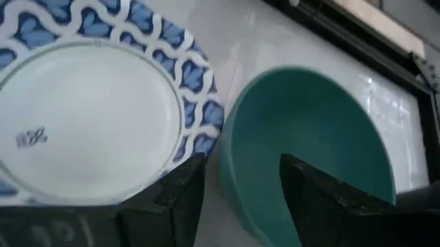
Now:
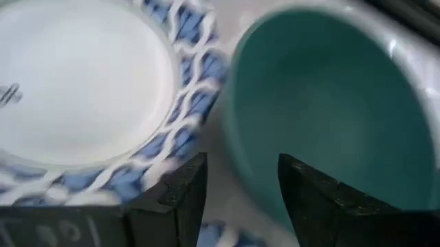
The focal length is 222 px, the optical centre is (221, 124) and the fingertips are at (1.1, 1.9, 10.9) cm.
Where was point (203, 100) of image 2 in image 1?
[204, 144]
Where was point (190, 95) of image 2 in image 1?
[193, 138]
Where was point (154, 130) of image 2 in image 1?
[160, 168]
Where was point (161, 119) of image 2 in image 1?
[166, 157]
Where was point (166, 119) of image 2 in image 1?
[170, 157]
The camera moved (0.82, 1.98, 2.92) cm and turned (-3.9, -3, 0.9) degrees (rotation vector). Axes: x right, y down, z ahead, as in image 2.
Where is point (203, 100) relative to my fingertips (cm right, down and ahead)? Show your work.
Match in image 1: (204, 144)
Lens distortion: small
Without the rotation = (204, 144) rotated by (3.9, 3, -0.9) degrees = (216, 129)
Parallax in y = 129 - 100 = 29 px
Pixels from centre = 129 - 124 = 5 px
Depth = (focal length · move down - pixels from centre · move ahead) / parallax = (222 · 1.98 - 5 · 2.92) / 29 = (439.56 - 14.6) / 29 = 424.96 / 29 = 14.7 cm
Right of the camera = (x - centre x) · depth / focal length = (203 - 221) · 14.7 / 222 = -1.2 cm
Down from the camera = (y - centre y) · depth / focal length = (100 - 124) · 14.7 / 222 = -1.6 cm
Offset = (right, down, depth) - fingertips = (-1.2, -1.6, 14.7) - (1.1, 1.9, 10.9) = (-2.3, -3.5, 3.8) cm
If I closed now, would that point be between the fingertips? no
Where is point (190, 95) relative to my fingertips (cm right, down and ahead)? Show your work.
Match in image 1: (193, 138)
Lens distortion: small
Without the rotation = (193, 138) rotated by (3.9, 3, -0.9) degrees = (205, 123)
Parallax in y = 123 - 95 = 28 px
Pixels from centre = 123 - 124 = -1 px
Depth = (focal length · move down - pixels from centre · move ahead) / parallax = (222 · 1.98 - (-1) · 2.92) / 28 = (439.56 - (-2.92)) / 28 = 442.48 / 28 = 15.8 cm
Right of the camera = (x - centre x) · depth / focal length = (190 - 221) · 15.8 / 222 = -2.2 cm
Down from the camera = (y - centre y) · depth / focal length = (95 - 124) · 15.8 / 222 = -2.1 cm
Offset = (right, down, depth) - fingertips = (-2.2, -2.1, 15.8) - (1.1, 1.9, 10.9) = (-3.3, -4.0, 4.9) cm
If I closed now, would that point be between the fingertips? no
